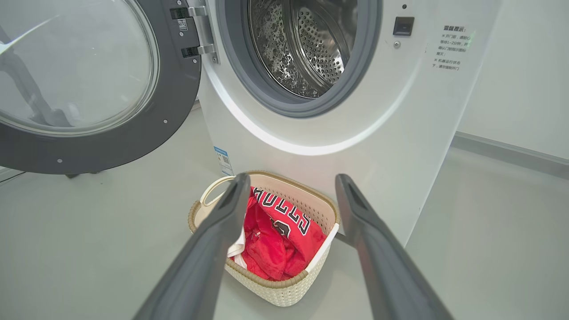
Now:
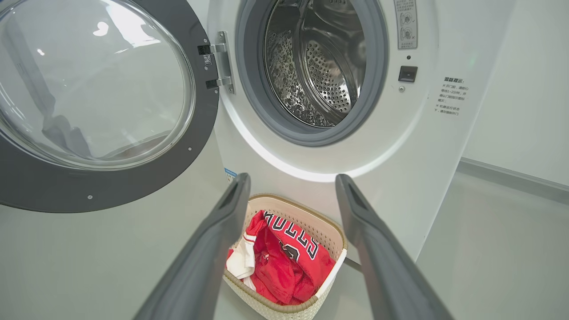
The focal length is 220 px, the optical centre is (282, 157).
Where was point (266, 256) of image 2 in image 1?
[258, 233]
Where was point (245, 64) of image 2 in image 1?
[228, 29]
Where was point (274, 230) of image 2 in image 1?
[265, 206]
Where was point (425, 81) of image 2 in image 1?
[423, 32]
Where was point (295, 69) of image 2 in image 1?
[286, 39]
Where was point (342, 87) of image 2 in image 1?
[336, 59]
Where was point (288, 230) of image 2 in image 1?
[278, 206]
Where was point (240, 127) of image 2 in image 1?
[227, 101]
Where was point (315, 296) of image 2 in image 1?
[306, 270]
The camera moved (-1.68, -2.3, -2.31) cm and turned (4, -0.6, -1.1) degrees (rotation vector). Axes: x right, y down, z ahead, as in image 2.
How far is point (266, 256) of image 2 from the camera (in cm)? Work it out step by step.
Same point in image 1: (258, 233)
Lens distortion: small
Corrected for the turn = (258, 233) rotated by (-4, 0.6, 1.1) degrees = (258, 250)
Shift in x = 258 − 266 = -8 px, too small to triangulate
Depth ≈ 44.4 cm
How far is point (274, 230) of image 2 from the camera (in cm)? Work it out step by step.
Same point in image 1: (265, 206)
Lens distortion: small
Corrected for the turn = (265, 206) rotated by (-4, 0.6, 1.1) degrees = (266, 222)
Shift in x = 266 − 274 = -8 px, too small to triangulate
Depth ≈ 44.8 cm
